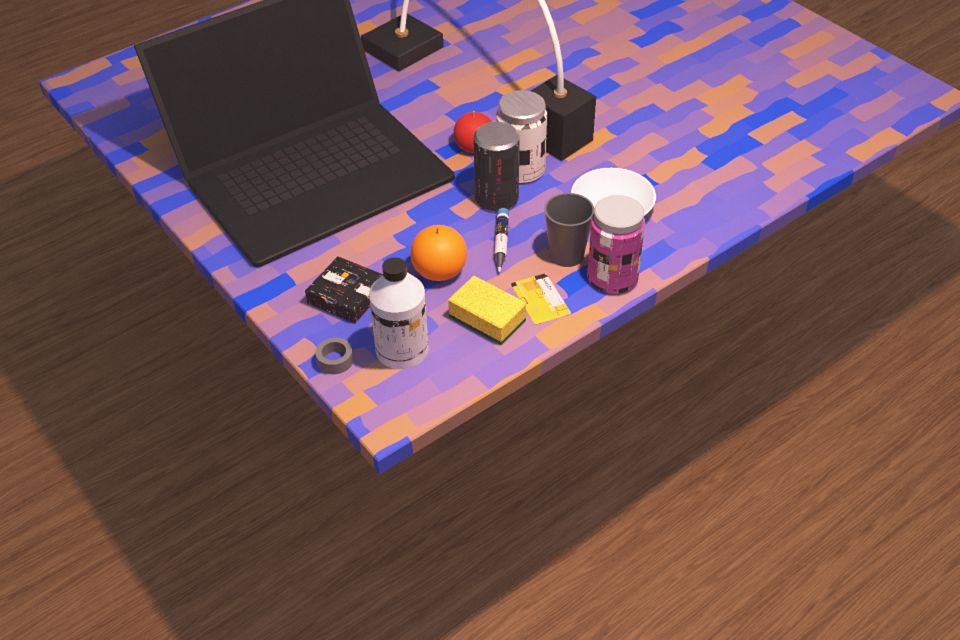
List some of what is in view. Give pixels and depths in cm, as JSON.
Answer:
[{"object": "box", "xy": [343, 289], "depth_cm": 156.0}, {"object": "jar", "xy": [616, 244], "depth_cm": 151.1}]

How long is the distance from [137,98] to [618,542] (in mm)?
1152

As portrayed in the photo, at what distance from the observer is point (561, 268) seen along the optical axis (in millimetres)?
1621

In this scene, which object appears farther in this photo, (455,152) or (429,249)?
(455,152)

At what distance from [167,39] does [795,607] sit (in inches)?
55.20

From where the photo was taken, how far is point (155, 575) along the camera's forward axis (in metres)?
2.069

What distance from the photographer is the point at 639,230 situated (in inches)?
59.52

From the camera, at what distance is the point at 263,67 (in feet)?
5.790

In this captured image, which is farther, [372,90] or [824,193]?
[372,90]

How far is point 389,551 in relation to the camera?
2.097 meters

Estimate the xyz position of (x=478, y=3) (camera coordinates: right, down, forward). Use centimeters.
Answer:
(-0.3, -58.3, 211.0)

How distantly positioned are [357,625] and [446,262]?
76.8cm

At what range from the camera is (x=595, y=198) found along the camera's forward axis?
5.638ft

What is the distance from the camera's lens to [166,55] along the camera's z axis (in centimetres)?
168.5

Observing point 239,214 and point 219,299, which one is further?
point 219,299

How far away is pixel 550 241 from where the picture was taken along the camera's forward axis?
1600 millimetres

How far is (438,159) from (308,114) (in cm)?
22.8

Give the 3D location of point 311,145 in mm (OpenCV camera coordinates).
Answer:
(-265, -275, 1804)
